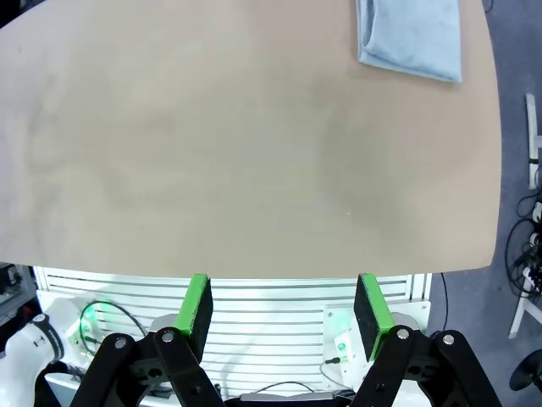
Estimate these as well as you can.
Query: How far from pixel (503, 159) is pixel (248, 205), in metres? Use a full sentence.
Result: From pixel (248, 205) to pixel (503, 159) it is 1.424 m.
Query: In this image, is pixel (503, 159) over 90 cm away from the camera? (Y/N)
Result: Y
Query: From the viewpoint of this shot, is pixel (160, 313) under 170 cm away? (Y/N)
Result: Y
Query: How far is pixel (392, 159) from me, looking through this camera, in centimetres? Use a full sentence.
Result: The camera sees pixel (392, 159) at a depth of 43.1 cm.
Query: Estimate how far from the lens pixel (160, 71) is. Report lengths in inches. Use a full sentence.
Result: Seen from the camera, pixel (160, 71) lies at a depth of 17.2 in.
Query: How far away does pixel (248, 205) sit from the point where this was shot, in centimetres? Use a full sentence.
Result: In camera coordinates, pixel (248, 205) has a depth of 46.4 cm.
